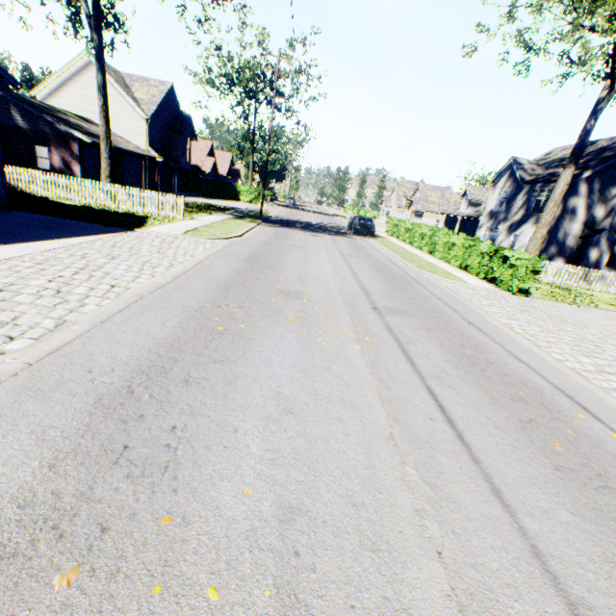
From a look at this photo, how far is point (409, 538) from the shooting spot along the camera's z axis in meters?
2.56

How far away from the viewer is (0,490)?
236cm

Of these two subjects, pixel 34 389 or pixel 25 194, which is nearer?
pixel 34 389

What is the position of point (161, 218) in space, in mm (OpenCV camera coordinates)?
(-8079, -4953, 16953)

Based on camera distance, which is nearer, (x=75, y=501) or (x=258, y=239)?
(x=75, y=501)

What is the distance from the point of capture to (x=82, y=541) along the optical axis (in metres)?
2.14

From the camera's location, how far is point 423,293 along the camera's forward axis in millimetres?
10844

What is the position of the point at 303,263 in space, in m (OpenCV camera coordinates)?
(-0.17, -1.76, 12.13)

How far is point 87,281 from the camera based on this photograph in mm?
6426

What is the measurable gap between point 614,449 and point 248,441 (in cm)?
492

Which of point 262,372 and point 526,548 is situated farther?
point 262,372

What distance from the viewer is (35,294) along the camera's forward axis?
5469mm

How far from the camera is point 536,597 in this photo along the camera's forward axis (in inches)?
90.9

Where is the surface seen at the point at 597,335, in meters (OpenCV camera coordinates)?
(9.04, 0.86, 9.62)

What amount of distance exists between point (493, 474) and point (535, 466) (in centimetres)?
68

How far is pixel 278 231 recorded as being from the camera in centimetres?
2031

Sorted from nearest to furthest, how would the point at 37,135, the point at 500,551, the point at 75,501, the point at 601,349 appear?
the point at 75,501
the point at 500,551
the point at 601,349
the point at 37,135

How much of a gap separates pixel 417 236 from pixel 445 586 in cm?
2495

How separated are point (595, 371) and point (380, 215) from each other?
70.5 m

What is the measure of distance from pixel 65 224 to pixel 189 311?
9.06 meters

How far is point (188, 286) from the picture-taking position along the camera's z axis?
7.34m

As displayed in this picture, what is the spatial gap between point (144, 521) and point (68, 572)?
471mm

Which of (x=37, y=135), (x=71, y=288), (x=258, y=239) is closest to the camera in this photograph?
(x=71, y=288)
